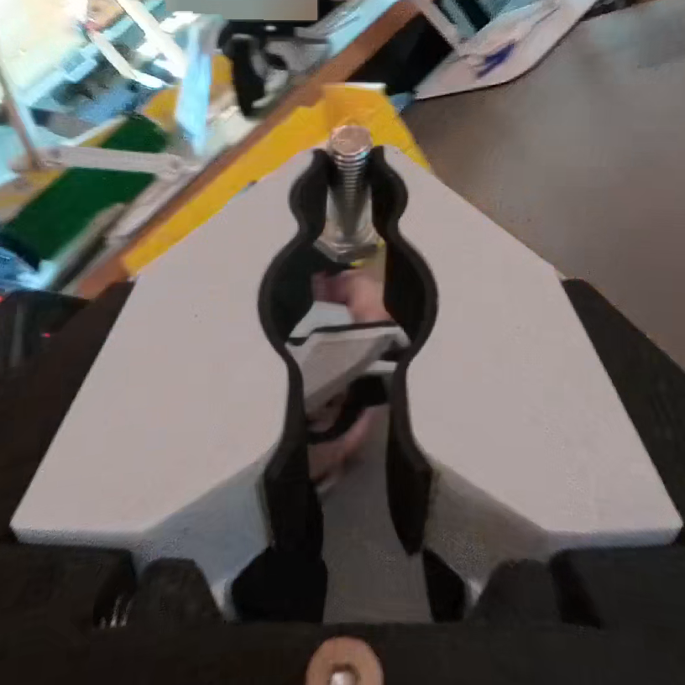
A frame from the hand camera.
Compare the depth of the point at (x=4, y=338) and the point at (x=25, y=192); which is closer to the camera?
Looks like the point at (x=4, y=338).
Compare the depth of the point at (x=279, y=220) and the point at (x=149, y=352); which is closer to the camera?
Looks like the point at (x=149, y=352).
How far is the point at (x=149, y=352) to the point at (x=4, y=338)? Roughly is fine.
Roughly 0.22 meters.
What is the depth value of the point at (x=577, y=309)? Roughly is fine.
The camera is 0.09 meters from the point at (x=577, y=309).
